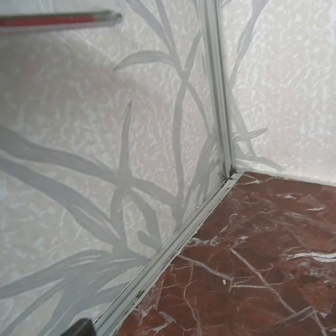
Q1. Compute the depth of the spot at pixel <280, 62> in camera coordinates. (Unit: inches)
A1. 19.0 in.

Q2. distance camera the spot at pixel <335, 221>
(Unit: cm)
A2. 39.0 cm.

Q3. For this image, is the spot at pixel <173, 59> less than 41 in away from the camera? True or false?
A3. True.

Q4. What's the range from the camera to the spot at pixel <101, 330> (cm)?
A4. 35.2 cm.

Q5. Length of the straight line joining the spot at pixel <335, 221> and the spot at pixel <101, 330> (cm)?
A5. 39.9 cm.

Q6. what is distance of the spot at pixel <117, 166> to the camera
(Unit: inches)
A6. 16.8 in.

